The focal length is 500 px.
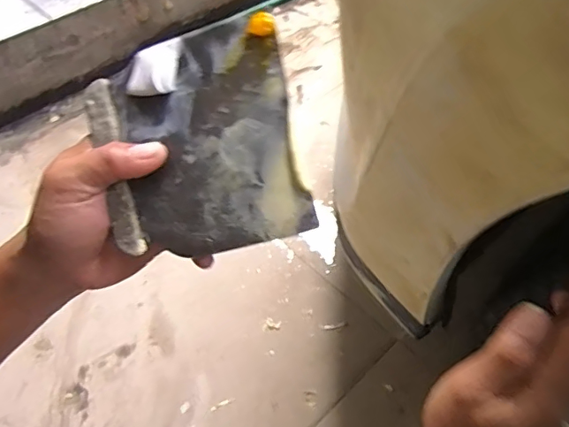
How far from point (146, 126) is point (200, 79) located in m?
0.040

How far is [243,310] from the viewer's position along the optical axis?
2.744 feet

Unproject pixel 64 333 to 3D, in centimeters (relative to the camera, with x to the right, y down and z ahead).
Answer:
(-35.4, 19.4, 82.6)

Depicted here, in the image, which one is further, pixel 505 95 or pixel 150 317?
pixel 150 317

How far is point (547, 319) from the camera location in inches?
9.66

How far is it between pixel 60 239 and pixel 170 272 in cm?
61.6

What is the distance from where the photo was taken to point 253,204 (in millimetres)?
263

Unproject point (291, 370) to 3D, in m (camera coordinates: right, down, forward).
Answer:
(0.010, 0.240, 0.765)

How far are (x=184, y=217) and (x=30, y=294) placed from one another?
0.116 meters

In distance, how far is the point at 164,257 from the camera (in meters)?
0.898

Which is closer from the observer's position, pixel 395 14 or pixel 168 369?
pixel 395 14

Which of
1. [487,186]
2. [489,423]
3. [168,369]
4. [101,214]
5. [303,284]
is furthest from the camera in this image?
[303,284]

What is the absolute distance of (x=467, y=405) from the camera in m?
0.254

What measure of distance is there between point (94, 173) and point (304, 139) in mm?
889

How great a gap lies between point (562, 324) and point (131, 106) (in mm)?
253

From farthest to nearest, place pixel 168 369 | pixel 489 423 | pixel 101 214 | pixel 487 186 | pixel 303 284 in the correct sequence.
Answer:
1. pixel 303 284
2. pixel 168 369
3. pixel 487 186
4. pixel 101 214
5. pixel 489 423

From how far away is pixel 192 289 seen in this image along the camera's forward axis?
863 millimetres

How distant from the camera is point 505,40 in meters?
0.270

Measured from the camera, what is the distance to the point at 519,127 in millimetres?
284

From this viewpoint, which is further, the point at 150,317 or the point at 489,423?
the point at 150,317

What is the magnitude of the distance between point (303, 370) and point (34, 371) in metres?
0.413

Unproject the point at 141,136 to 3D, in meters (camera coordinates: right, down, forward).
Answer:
(-0.078, -0.042, 0.280)

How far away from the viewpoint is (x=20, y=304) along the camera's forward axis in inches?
12.37
